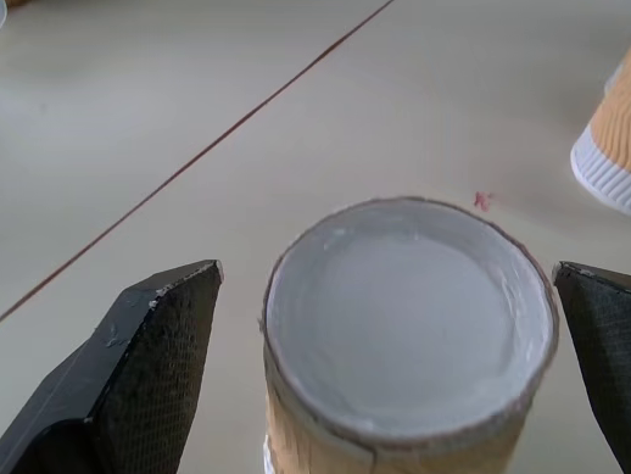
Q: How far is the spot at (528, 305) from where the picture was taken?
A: The depth is 0.085 metres.
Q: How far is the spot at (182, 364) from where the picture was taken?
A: The depth is 0.080 metres.
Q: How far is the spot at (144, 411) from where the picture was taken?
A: The depth is 0.066 metres.
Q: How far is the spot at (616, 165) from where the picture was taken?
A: The depth is 0.202 metres.
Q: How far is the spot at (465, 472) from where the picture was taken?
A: The depth is 0.081 metres.
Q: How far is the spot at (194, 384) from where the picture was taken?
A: The depth is 0.085 metres.
